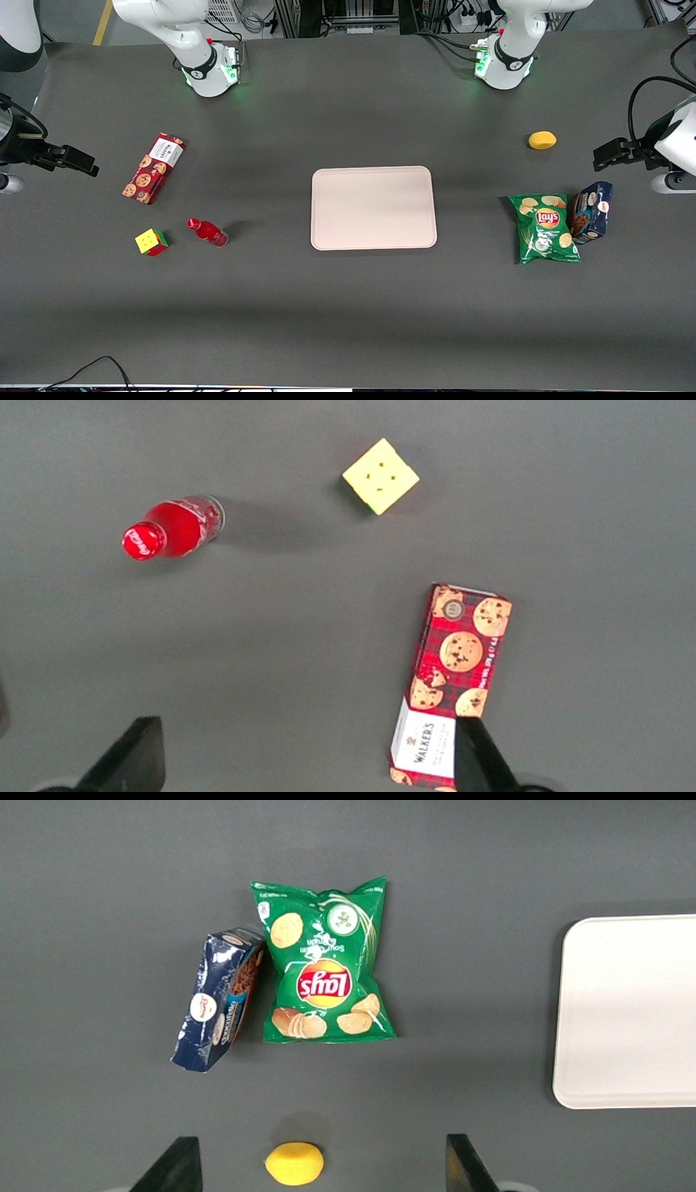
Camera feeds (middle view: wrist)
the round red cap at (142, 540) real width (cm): 3.2
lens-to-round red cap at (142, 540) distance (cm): 37.5
